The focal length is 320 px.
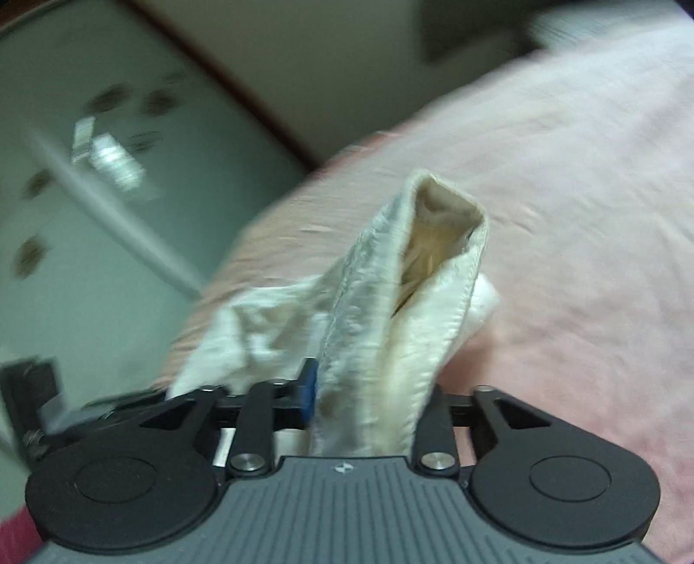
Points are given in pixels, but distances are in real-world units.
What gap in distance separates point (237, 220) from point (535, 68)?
1.236 meters

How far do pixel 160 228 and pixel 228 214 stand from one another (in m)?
0.310

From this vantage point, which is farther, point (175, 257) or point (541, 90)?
point (175, 257)

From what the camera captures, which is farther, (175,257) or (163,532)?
(175,257)

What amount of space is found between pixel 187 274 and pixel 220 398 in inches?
44.15

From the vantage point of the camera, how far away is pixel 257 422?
0.231 feet

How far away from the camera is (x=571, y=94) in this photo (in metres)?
0.155

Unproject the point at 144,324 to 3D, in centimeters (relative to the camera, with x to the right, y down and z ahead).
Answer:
(-64.9, 9.5, 91.5)

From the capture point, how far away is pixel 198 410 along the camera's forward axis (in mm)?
73

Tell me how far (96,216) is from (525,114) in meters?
1.183

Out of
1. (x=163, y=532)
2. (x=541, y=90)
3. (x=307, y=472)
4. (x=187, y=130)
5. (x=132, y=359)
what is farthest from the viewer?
(x=187, y=130)

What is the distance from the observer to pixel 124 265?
900mm

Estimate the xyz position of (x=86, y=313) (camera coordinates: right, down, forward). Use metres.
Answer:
(-0.798, 0.055, 0.770)

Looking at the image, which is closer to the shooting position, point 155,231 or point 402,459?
point 402,459

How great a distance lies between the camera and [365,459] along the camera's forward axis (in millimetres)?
61

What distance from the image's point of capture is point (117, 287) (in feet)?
2.845

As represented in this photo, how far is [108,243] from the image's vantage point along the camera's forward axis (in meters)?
0.864

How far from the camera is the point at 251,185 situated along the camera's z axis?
1366 millimetres

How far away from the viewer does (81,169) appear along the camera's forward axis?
797mm

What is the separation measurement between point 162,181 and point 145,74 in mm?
620

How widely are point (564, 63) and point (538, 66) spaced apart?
0.114ft

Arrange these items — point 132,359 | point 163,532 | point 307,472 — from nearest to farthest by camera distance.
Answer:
point 163,532
point 307,472
point 132,359

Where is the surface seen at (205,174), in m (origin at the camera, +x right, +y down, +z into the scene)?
(-0.573, -0.512, 1.205)
